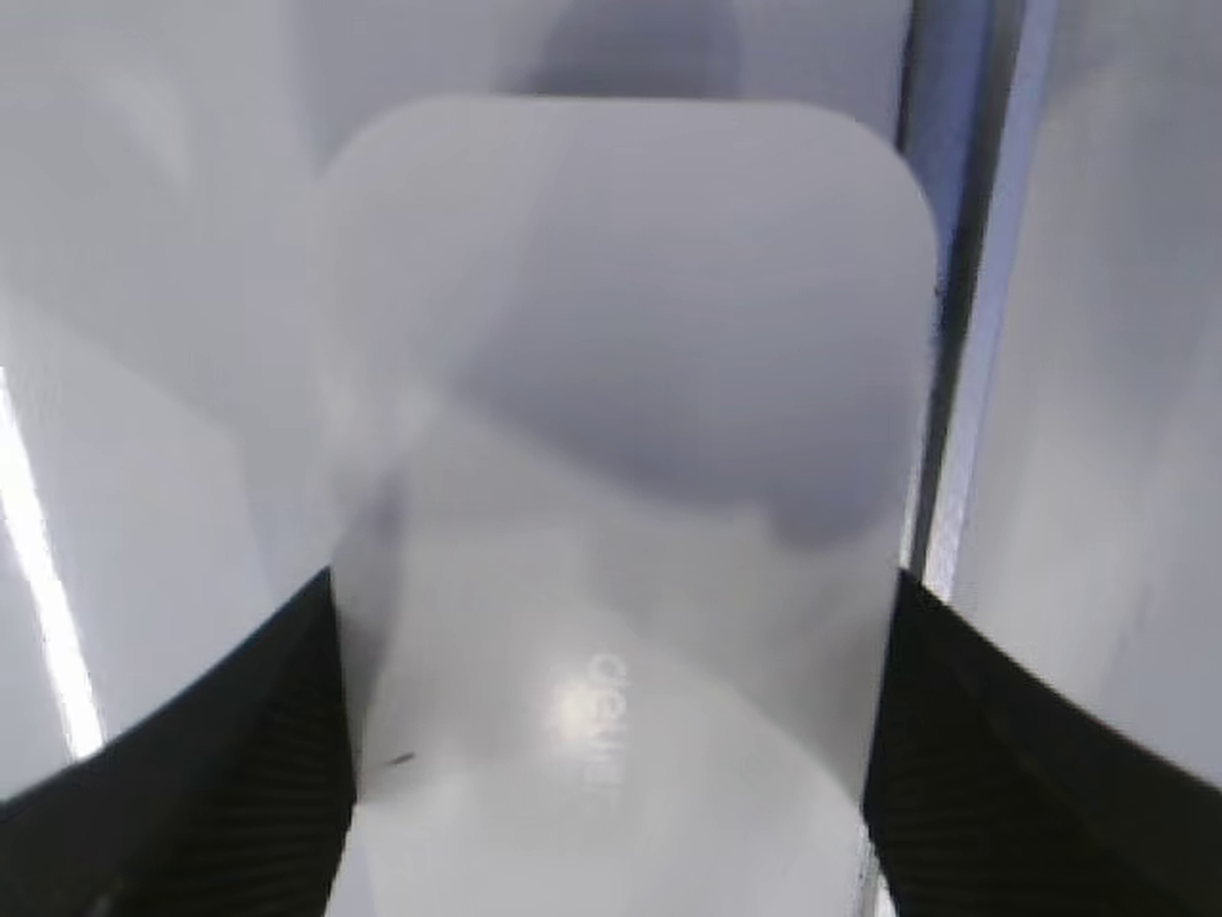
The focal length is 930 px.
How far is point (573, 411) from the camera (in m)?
0.095
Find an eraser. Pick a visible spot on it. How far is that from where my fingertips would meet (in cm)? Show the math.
Where the fingertips would meet: pixel (606, 620), depth ≈ 12.1 cm
Eraser: pixel (621, 497), depth ≈ 9.7 cm
Forward = object depth - fingertip depth = 9.7 - 12.1 = -2.4 cm
Right of the fingertips ≈ 0.2 cm
Down from the fingertips ≈ -1.8 cm
Straight-line distance = sqrt(forward^2 + right^2 + down^2) = sqrt((-2.4)^2 + 0.2^2 + (-1.8)^2) = 3.0 cm
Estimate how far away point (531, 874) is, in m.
0.118
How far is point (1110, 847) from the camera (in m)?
0.063
